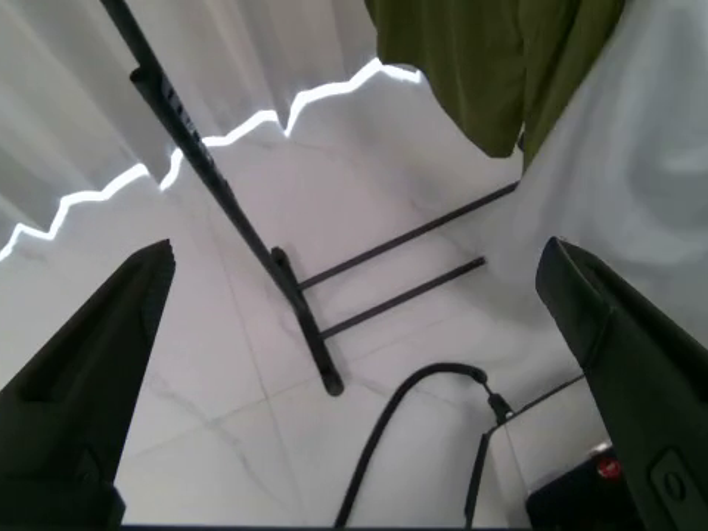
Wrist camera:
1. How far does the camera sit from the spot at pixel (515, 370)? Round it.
41 inches
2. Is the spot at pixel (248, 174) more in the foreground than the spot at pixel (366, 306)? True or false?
False
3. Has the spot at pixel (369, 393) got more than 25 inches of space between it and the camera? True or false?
True
